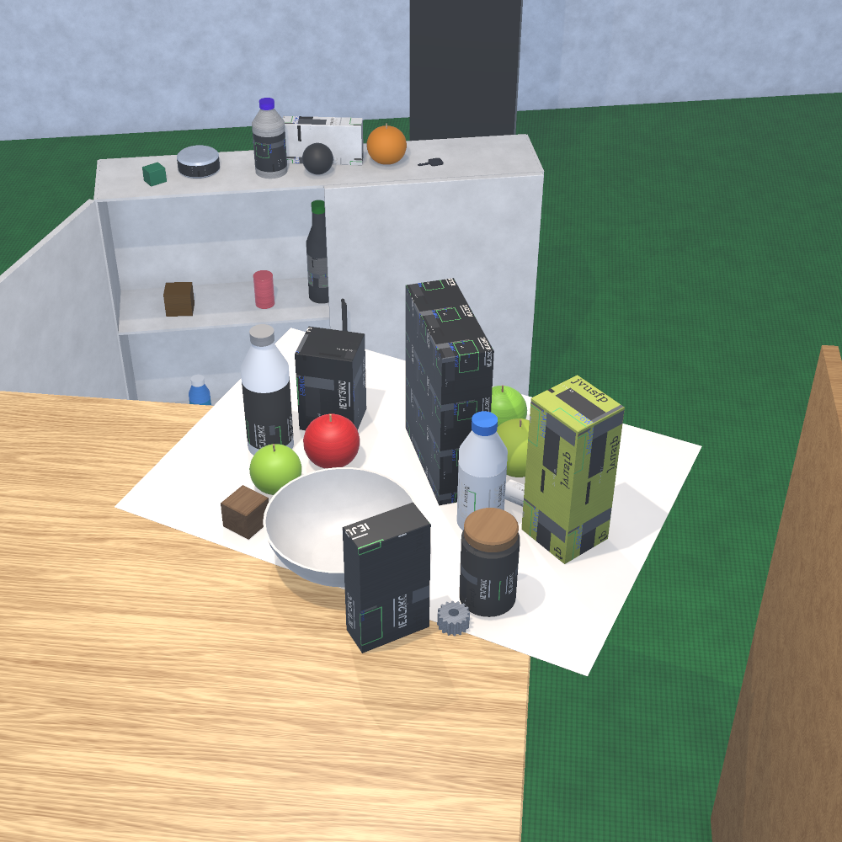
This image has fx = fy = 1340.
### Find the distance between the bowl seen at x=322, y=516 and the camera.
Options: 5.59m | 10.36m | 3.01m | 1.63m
1.63m

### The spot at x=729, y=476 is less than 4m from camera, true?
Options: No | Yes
Yes

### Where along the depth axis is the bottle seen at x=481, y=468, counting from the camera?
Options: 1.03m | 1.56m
1.56m

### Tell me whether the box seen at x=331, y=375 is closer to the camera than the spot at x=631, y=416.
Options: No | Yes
Yes

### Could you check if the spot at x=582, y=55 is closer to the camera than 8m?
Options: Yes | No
Yes

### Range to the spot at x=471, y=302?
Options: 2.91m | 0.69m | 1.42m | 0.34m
2.91m

